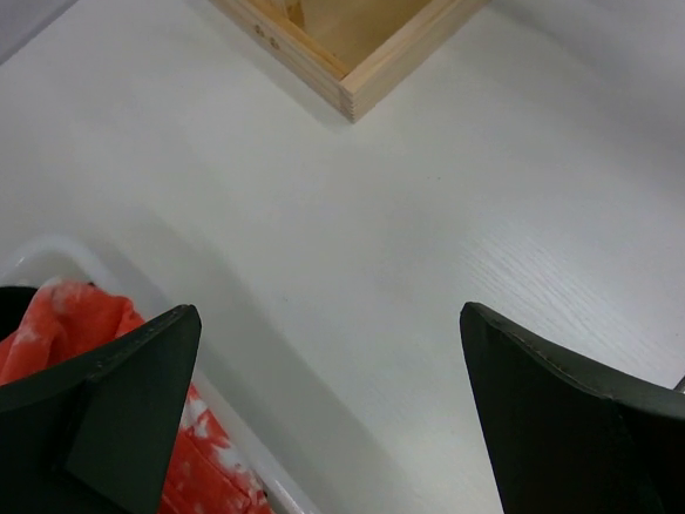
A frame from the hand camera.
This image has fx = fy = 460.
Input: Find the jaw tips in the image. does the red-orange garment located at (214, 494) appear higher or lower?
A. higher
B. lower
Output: B
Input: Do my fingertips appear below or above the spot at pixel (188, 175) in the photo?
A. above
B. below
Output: B
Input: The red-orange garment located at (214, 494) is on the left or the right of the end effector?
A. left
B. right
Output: A
